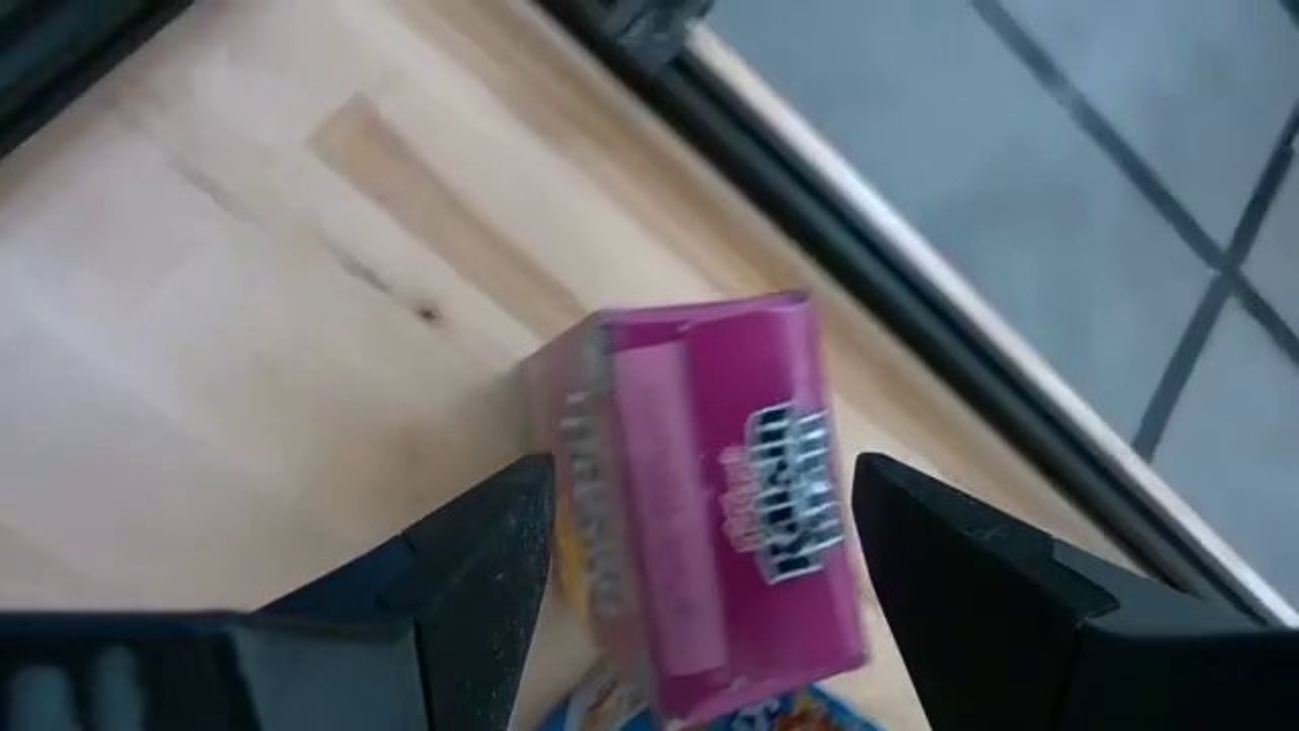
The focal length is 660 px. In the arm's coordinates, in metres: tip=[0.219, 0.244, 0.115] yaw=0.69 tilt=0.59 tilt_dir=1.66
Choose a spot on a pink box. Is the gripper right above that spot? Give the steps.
Pink box: pixel (678, 388)
Spot straight below the gripper: (700, 484)
Gap right in the picture ≈ -0.004 m
Gap up in the picture ≈ 0.017 m
Picture right, in the arm's axes = (cos(yaw), sin(yaw)) = (cos(0.69), sin(0.69)) = (0.771, 0.637)
Picture up, in the arm's axes = (-sin(yaw), cos(yaw)) = (-0.637, 0.771)
Move = gap right * picture right + gap up * picture up = -0.004 * (0.771, 0.637) + 0.017 * (-0.637, 0.771) = (-0.014, 0.011) m
Goal = tip + move = (0.219, 0.244) + (-0.014, 0.011) = (0.205, 0.255) m
Distance to move = sqrt((-0.014)^2 + 0.011^2) = 0.018 m
Lined up (within 0.02 m)? 0.018 < 0.02, so yes
